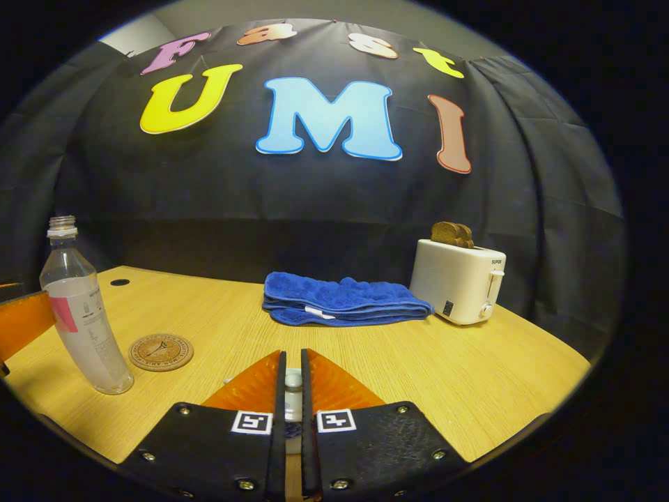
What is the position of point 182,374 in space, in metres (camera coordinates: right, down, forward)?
(-0.157, 0.154, 0.164)

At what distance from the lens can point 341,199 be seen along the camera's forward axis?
551 millimetres

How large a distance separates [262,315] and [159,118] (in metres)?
0.75

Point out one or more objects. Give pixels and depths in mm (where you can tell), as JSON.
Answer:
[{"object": "table", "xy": [471, 377]}, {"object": "coaster", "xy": [160, 352], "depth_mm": 177}]

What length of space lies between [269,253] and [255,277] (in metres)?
0.08

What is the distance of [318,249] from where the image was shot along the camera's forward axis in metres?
0.57

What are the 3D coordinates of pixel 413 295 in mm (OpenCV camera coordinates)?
(206, 124, 534)

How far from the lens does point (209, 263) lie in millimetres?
540

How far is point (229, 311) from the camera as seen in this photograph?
1.197 feet

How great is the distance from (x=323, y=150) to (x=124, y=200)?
64.1cm

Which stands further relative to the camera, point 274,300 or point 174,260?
point 174,260

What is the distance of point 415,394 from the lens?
0.19 m

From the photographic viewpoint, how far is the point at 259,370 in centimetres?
10.6

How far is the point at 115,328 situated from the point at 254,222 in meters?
0.43

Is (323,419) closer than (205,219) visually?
Yes

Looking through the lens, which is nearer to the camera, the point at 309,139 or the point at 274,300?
the point at 274,300

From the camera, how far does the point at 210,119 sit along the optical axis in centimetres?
47.1

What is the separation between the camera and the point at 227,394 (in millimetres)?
76
